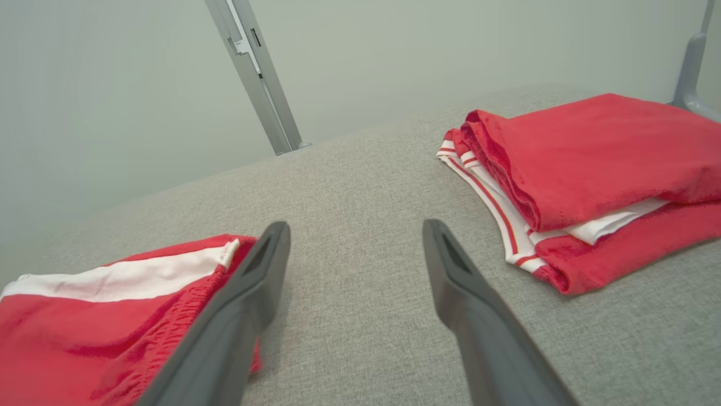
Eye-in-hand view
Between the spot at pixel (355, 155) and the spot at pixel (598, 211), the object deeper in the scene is the spot at pixel (355, 155).
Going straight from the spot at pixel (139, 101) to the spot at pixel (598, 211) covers 81.9 cm.
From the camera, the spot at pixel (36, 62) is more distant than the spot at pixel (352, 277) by 37.9 cm.
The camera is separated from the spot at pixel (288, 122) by 77.3 cm.
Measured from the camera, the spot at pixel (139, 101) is 69.1 cm away.
